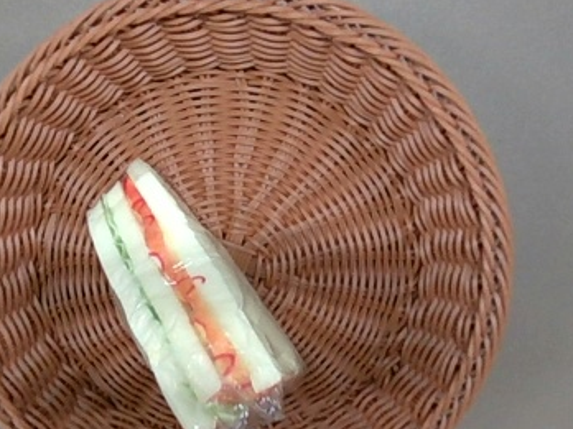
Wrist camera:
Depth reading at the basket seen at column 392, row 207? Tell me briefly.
I'd estimate 14.5 inches.

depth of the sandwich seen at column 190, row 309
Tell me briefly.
10.9 inches from the camera.

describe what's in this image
A plastic-wrapped sandwich on white bread lies in a round brown wicker basket on a plain grey surface.

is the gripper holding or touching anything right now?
No, no gripper contact visible

